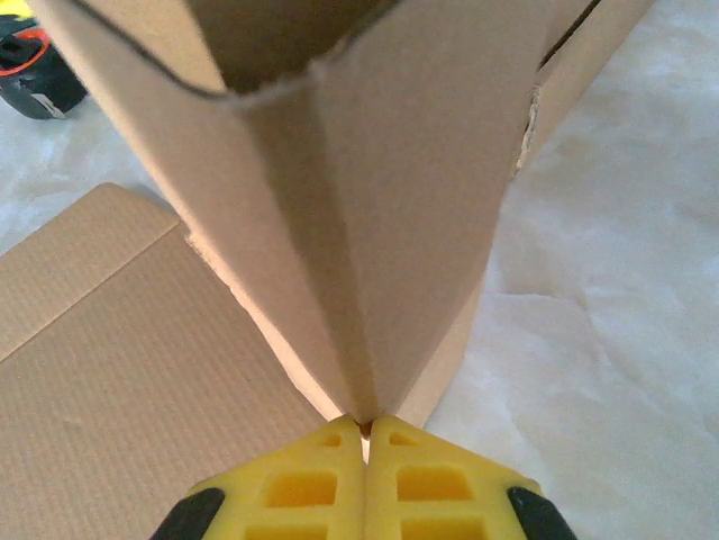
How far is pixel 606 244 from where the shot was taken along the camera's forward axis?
0.178m

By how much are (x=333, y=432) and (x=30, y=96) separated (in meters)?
0.312

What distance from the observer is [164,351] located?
19.6cm

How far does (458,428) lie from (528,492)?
0.324 feet

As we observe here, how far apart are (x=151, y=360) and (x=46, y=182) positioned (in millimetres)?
154

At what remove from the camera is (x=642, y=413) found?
14.8 cm

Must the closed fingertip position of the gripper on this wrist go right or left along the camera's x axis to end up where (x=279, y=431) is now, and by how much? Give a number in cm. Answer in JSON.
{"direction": "left", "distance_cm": 3.2}

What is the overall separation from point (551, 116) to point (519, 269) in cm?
7.2

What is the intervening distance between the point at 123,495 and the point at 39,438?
0.051 meters

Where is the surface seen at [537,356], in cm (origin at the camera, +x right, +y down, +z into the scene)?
(6.6, 3.0, 16.4)

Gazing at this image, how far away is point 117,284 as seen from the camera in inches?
8.62

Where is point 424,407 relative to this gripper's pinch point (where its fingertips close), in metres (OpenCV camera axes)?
(0.020, 0.007, 0.048)

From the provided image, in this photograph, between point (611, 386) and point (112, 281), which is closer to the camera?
point (611, 386)

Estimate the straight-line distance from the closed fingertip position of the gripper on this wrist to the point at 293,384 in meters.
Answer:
0.087

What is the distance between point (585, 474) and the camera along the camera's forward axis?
5.64 inches

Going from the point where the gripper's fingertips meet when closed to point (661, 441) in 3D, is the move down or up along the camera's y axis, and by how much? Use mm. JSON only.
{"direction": "down", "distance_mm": 19}

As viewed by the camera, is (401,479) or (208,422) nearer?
(401,479)

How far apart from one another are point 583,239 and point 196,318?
6.74 inches

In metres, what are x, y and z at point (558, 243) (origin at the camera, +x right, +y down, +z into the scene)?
(0.083, -0.013, 0.183)

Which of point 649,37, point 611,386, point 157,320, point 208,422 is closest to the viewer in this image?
point 611,386

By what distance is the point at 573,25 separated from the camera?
166 mm

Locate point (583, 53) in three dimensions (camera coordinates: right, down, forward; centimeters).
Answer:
(9.5, -9.4, 18.5)

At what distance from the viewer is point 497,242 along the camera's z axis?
7.42 inches

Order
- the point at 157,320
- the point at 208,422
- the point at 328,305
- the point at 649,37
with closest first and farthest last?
the point at 328,305 < the point at 208,422 < the point at 157,320 < the point at 649,37

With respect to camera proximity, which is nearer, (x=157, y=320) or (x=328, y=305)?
(x=328, y=305)

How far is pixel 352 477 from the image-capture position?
0.067 meters

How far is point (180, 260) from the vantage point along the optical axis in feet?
0.716
